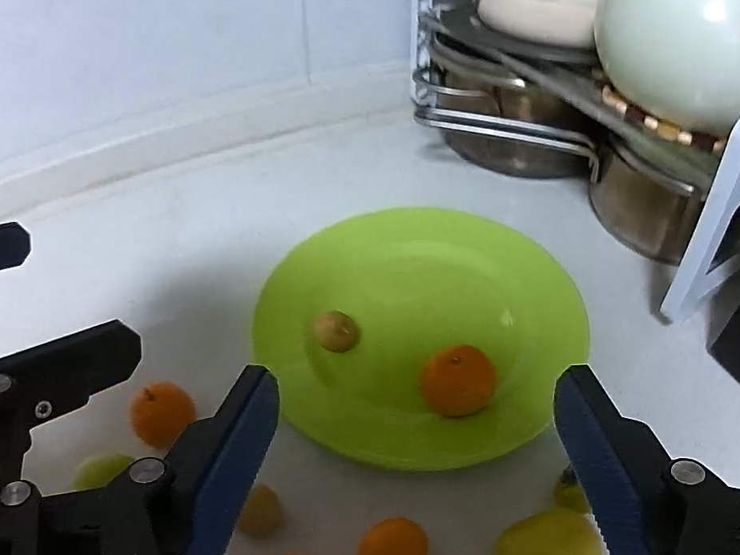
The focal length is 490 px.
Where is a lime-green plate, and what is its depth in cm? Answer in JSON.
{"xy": [424, 281], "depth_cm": 36.0}
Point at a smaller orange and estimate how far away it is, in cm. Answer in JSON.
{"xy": [393, 548], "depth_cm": 19.3}
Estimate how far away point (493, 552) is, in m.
0.213
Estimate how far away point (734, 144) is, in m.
0.228
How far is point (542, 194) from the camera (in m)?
0.460
